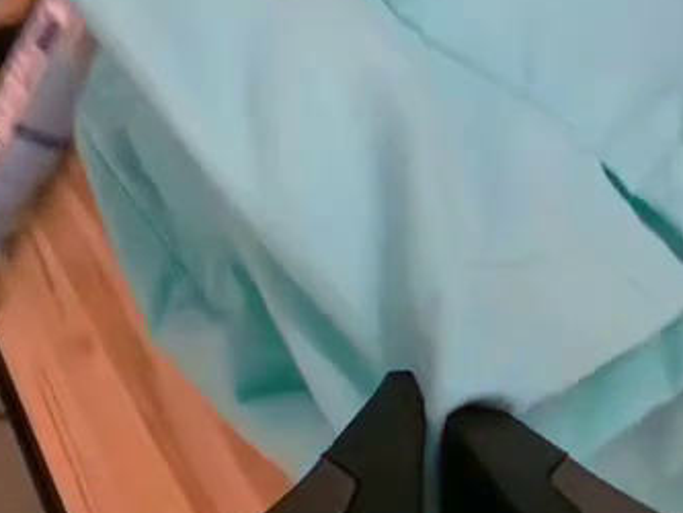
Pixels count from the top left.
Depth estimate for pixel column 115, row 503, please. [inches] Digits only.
16
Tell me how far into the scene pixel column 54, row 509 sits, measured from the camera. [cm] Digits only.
45
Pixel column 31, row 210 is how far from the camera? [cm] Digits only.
55
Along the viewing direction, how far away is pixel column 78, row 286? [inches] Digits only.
19
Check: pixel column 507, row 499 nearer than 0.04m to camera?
no
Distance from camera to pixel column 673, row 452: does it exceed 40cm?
no
